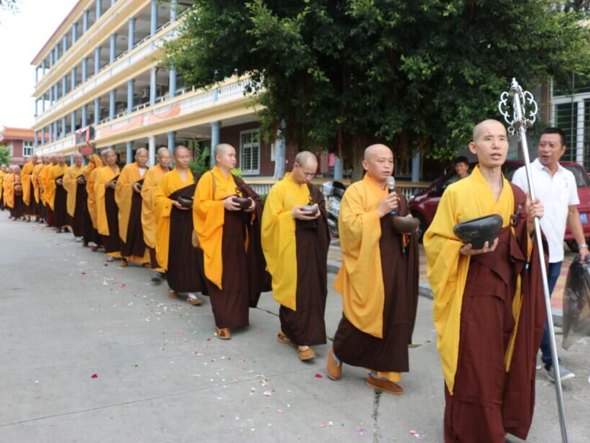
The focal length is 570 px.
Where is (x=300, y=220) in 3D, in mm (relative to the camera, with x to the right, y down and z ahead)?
(41, -9, 4586)

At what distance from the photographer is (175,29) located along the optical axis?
11.2 meters

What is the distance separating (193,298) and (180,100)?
701 inches

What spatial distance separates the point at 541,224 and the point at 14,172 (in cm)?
1783

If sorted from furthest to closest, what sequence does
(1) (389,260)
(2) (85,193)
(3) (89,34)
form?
1. (3) (89,34)
2. (2) (85,193)
3. (1) (389,260)

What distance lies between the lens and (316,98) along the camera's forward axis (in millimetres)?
8604

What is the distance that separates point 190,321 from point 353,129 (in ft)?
15.0

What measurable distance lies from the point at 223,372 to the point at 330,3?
5754mm

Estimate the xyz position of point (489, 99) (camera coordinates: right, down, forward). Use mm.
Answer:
(2671, -1677, 7818)

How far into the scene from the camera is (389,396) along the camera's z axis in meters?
3.72

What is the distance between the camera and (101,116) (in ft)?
136

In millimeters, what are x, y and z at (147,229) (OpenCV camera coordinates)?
(-2014, 103, 7733)

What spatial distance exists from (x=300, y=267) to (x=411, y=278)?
1.03 metres

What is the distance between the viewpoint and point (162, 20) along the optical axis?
1116 inches

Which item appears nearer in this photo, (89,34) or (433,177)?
(433,177)

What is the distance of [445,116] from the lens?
310 inches

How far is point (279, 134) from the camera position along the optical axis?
10788mm

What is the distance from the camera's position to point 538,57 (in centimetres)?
814

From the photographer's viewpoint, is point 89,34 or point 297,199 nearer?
point 297,199

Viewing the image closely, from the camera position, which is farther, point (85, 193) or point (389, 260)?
point (85, 193)

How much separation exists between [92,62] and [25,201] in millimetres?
25148

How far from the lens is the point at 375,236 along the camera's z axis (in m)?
3.60

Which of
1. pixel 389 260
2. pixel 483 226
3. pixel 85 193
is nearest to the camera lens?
pixel 483 226
